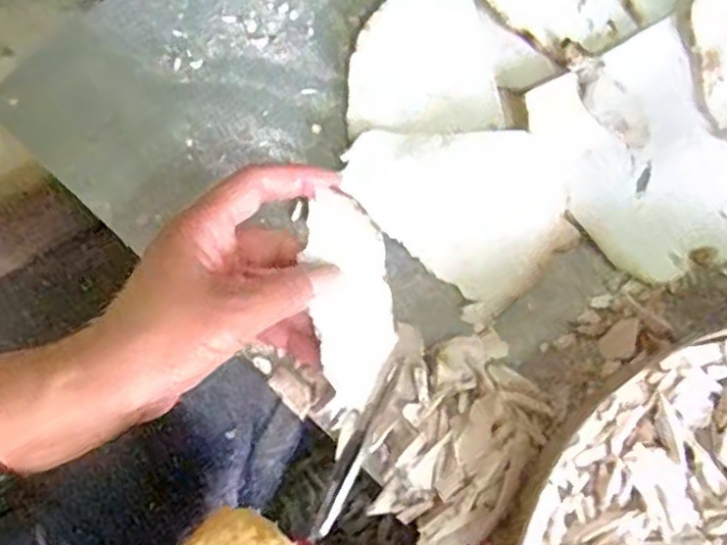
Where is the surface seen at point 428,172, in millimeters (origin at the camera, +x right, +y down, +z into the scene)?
(38, -58, 417)

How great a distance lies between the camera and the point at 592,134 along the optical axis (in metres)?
0.42

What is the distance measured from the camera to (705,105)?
41.4 cm

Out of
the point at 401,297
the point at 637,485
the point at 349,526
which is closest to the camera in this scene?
the point at 637,485

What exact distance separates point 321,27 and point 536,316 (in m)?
0.23

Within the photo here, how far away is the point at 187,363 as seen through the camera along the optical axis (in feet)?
0.96

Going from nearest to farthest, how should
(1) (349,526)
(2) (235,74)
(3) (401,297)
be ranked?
(3) (401,297) → (2) (235,74) → (1) (349,526)

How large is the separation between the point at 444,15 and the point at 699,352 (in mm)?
243

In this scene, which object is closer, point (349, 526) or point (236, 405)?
point (236, 405)

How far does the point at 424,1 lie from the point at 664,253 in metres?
0.21

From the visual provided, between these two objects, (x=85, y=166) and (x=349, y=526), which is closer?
(x=85, y=166)

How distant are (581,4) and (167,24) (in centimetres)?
25.9

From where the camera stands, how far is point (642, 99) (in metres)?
0.42

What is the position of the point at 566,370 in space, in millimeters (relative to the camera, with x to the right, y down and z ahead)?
(109, 52, 387)

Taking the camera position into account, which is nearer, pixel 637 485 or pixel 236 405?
pixel 637 485

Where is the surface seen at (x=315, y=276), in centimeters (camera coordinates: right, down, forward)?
(-2.2, 0.2, 33.8)

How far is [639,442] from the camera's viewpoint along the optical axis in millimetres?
360

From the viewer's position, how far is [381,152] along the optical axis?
0.42 m

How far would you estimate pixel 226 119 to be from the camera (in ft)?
1.45

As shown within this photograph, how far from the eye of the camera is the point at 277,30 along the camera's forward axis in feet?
1.51

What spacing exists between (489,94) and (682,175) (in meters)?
0.12

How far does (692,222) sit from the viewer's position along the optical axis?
0.40 meters

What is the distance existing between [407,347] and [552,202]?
0.12 metres
